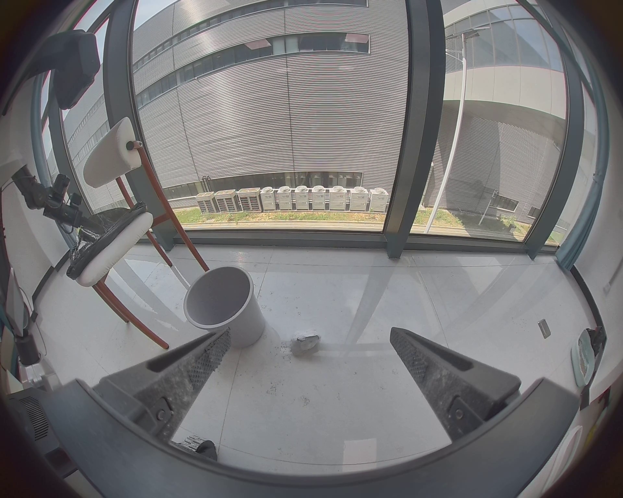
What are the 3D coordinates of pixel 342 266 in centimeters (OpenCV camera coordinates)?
(16.0, 8.5, 85.2)

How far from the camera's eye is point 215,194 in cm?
88.5

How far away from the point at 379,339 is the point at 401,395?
0.216 metres

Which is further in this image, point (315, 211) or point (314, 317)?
point (315, 211)

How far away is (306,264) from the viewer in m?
0.874

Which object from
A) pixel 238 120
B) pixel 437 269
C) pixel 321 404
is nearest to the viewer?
pixel 321 404

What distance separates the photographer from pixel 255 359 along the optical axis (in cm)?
52.5

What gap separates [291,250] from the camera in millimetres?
958

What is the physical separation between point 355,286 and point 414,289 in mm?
293

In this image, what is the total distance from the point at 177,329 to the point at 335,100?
3.965 feet

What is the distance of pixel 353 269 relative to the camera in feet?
2.729

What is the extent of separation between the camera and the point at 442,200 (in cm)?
79.3

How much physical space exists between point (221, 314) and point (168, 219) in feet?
1.473

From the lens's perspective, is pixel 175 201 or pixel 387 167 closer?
pixel 387 167

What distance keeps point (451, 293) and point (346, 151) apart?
86.5cm

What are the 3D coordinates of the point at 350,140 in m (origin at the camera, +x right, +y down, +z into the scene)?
(0.182, -0.496, 0.672)

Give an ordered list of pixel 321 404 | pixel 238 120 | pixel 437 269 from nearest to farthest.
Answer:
pixel 321 404 < pixel 238 120 < pixel 437 269

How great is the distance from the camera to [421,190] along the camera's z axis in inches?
24.18

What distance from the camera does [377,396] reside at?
415mm

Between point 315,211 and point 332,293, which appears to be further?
point 315,211

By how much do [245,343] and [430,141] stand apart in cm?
100.7

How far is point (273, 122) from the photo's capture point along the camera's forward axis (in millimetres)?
640

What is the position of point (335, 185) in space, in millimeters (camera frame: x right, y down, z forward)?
(123, -325, 819)
